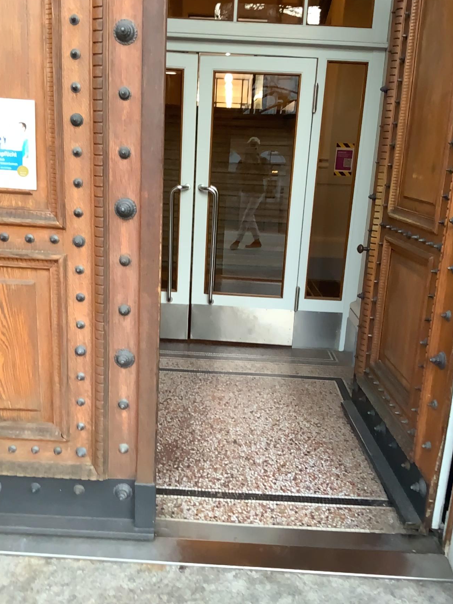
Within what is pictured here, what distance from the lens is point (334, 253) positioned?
4.37m

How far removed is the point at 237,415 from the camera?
337 cm

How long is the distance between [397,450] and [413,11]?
2.11 m

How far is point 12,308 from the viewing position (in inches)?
82.5

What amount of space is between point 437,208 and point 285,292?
7.24 ft

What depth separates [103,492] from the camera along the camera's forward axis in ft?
7.50

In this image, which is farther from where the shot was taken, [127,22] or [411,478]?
[411,478]

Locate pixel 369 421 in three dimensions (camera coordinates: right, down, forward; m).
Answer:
(0.75, 0.63, 2.98)

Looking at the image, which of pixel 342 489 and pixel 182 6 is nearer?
pixel 342 489

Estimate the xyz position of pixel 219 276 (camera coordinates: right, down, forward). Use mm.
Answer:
(-56, -201, 4434)

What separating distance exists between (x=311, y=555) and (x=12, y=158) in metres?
1.88

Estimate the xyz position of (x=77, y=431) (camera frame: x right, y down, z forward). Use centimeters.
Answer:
(-58, 51, 221)

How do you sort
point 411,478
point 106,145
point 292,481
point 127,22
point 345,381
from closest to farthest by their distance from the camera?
point 127,22
point 106,145
point 411,478
point 292,481
point 345,381

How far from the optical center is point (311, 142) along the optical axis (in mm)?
4110

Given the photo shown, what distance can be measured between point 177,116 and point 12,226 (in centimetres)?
246

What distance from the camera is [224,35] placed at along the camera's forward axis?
12.8ft

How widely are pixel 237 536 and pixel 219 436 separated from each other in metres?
0.83

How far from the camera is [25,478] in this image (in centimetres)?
228

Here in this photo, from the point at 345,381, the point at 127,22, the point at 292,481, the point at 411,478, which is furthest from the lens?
the point at 345,381

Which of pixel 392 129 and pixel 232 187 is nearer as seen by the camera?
pixel 392 129

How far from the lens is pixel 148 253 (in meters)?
1.97

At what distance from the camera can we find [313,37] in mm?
3916

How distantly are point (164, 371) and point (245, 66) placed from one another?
7.39ft
